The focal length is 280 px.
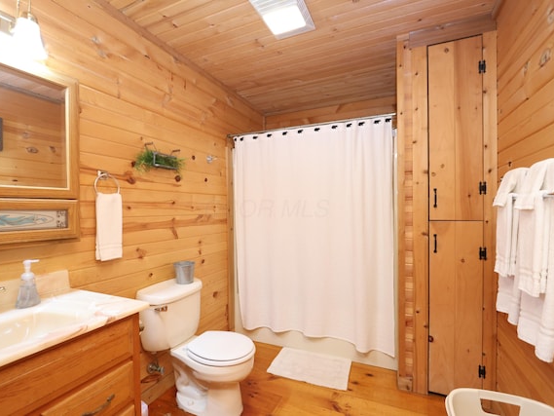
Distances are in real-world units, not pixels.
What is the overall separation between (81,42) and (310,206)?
1.82 m

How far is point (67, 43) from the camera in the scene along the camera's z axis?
1360 millimetres

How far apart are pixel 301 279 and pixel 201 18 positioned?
2.03 meters

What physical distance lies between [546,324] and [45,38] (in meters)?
2.36

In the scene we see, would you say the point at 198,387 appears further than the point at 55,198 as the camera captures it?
Yes

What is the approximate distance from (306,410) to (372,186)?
1.60m

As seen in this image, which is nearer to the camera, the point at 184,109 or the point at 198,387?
the point at 198,387

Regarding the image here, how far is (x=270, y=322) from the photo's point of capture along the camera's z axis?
2.57 meters

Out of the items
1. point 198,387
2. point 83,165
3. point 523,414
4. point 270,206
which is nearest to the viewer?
point 523,414

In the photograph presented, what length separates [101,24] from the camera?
1.53 m

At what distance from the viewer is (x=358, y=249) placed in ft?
7.36

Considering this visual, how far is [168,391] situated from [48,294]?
114 cm

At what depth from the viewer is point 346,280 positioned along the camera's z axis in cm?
231

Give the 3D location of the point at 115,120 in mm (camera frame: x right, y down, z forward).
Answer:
(-936, -507, 1599)

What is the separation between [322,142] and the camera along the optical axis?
7.67ft

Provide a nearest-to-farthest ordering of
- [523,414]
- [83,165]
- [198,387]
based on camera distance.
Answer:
[523,414] → [83,165] → [198,387]

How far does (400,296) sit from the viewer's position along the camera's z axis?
6.52 feet

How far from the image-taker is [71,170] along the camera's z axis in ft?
4.30

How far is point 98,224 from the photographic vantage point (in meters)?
1.47

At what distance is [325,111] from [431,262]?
1951 mm

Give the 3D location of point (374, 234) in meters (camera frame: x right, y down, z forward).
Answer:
(0.75, 0.20, 2.21)

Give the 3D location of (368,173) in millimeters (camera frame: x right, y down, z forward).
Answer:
(709, -265, 2221)

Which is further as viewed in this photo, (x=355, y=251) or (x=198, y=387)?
(x=355, y=251)
